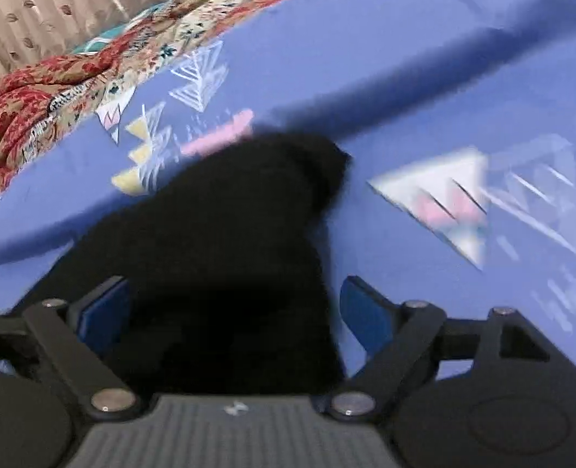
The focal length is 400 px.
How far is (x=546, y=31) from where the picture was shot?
308 mm

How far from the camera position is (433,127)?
0.325 metres

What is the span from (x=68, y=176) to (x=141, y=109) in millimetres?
166

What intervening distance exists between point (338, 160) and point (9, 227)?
1.945 ft

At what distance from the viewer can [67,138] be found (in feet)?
1.954

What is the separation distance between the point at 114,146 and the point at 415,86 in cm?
39.8

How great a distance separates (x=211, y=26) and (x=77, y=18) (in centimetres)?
81.6

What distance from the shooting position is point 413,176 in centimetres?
29.6

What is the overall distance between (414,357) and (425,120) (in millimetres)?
307

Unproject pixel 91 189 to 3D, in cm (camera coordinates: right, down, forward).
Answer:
(-26.8, -5.6, 51.0)

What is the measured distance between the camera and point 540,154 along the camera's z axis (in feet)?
0.798

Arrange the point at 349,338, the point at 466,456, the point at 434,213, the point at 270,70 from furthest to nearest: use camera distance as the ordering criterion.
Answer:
the point at 270,70 > the point at 434,213 > the point at 349,338 > the point at 466,456

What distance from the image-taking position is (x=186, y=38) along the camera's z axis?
59.5 centimetres

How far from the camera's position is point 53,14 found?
103.5cm

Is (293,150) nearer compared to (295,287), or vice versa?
(295,287)

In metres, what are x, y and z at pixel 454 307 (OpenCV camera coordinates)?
(0.090, 0.041, 0.205)

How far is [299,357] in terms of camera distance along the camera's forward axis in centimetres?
21.1

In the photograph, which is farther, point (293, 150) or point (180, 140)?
point (180, 140)

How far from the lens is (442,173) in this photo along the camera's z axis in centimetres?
28.3

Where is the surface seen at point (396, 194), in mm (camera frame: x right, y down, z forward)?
(80, -27, 292)

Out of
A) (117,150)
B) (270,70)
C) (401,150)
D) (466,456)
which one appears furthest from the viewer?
(117,150)

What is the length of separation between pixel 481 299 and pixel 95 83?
2.502ft

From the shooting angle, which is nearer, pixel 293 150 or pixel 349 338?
pixel 349 338
